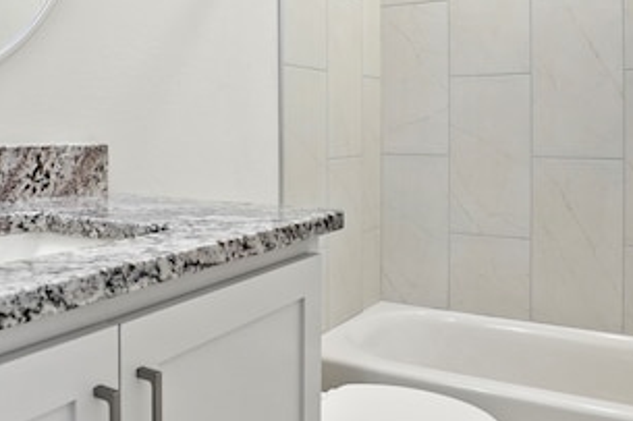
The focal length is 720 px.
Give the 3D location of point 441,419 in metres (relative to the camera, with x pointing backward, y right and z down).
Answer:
(-1.63, 0.27, 0.45)

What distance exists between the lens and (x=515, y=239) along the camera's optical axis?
2.66m

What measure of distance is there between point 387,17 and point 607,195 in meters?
1.02

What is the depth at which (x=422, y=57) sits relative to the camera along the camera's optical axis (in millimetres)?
2734

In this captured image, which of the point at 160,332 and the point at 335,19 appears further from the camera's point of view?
the point at 335,19

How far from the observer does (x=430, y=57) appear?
8.93 ft

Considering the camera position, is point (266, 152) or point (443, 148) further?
point (443, 148)

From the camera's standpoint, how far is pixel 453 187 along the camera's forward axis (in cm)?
274

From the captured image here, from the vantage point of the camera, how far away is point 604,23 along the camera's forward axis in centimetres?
246

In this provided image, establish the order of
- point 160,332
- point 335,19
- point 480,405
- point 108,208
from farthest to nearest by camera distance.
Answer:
1. point 335,19
2. point 480,405
3. point 108,208
4. point 160,332

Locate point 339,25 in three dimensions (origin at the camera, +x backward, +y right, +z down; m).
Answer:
(-2.47, 0.08, -0.64)

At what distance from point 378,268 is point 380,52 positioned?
0.84 m

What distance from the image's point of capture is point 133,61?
1531 millimetres

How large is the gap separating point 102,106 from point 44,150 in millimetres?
211

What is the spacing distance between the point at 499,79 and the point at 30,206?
6.22 ft

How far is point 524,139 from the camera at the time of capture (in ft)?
8.55

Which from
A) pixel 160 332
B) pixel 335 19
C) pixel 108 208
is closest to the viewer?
pixel 160 332

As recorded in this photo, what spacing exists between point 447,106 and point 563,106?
40cm

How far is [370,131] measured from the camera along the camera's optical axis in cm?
275

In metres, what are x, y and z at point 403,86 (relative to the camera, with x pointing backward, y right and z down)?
(-2.78, 0.33, -0.48)

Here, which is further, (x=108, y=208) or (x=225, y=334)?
(x=108, y=208)

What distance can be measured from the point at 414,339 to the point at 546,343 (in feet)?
1.43

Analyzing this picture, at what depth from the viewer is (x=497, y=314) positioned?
2.70 m
